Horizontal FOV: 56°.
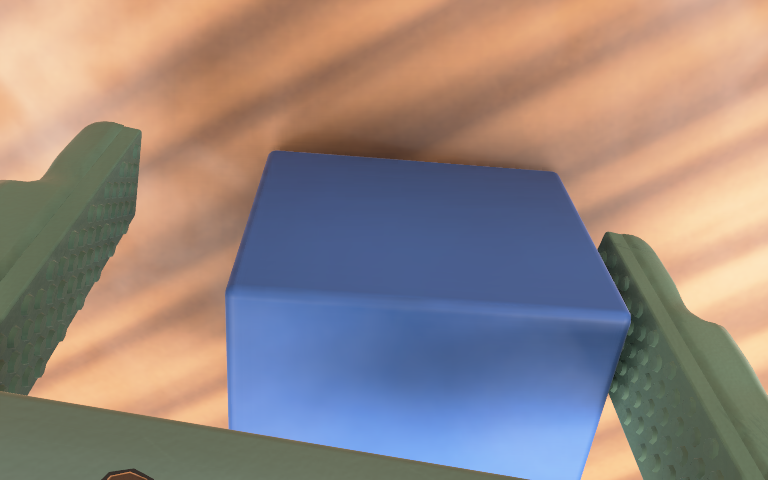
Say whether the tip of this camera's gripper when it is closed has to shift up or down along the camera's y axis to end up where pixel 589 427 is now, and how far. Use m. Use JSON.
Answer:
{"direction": "down", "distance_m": 0.039}

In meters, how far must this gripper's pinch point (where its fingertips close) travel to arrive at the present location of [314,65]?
0.039

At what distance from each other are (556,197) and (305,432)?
74 millimetres

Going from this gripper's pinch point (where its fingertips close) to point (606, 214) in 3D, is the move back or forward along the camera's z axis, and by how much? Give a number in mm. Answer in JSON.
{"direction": "forward", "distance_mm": 29}

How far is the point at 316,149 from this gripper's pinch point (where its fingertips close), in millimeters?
30

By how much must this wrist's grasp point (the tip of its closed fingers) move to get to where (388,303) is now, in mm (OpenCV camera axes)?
(3, 14, -31)

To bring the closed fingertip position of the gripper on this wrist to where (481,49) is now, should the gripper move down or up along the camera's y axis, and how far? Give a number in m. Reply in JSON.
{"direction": "up", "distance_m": 0.038}

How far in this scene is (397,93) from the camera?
165mm

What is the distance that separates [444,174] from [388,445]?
0.063 m

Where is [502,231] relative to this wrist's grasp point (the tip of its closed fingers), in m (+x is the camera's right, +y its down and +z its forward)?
(0.026, 0.002, -0.007)

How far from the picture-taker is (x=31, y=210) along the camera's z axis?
107mm

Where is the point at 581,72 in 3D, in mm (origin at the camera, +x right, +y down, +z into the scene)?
(45, -38, 163)

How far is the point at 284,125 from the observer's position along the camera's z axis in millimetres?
169

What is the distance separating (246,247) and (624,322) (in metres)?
0.068

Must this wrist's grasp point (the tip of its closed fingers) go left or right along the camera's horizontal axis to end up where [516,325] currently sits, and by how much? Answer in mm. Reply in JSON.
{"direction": "right", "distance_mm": 25}

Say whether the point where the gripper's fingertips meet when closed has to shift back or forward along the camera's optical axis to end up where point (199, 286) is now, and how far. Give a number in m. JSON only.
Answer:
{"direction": "forward", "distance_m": 0.038}

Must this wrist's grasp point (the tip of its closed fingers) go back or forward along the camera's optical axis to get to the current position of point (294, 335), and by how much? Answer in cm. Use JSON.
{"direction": "back", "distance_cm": 2.8}

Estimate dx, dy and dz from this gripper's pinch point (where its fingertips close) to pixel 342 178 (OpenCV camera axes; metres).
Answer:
(-0.007, -0.010, 0.007)

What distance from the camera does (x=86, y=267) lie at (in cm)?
12.1

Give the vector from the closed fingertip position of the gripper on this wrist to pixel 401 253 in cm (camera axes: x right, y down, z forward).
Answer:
(0.6, 0.6, -1.8)
